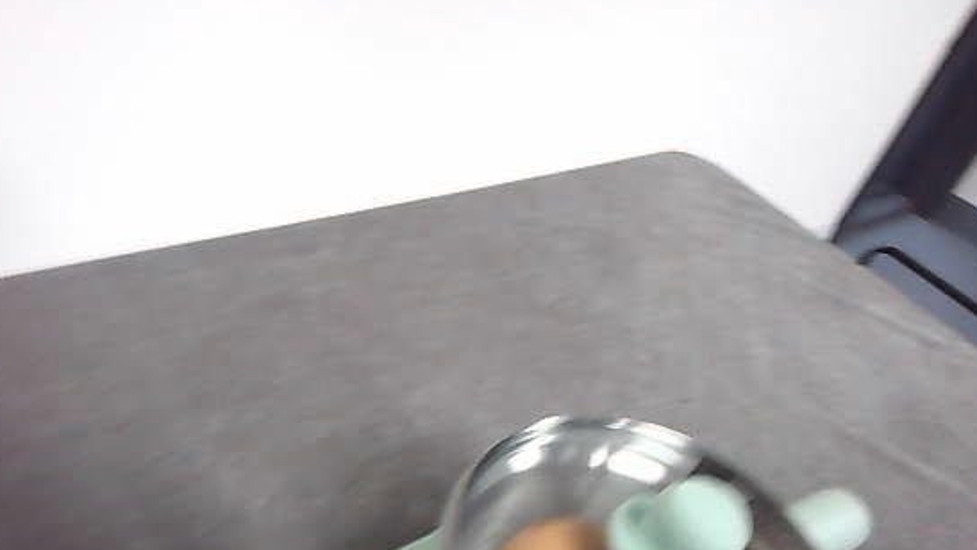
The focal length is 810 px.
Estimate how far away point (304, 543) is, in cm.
44.0
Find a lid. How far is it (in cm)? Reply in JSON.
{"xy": [563, 466], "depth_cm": 33.7}
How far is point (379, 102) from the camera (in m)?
0.624
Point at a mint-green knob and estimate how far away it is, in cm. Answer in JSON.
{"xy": [693, 524], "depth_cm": 27.0}
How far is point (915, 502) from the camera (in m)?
0.603
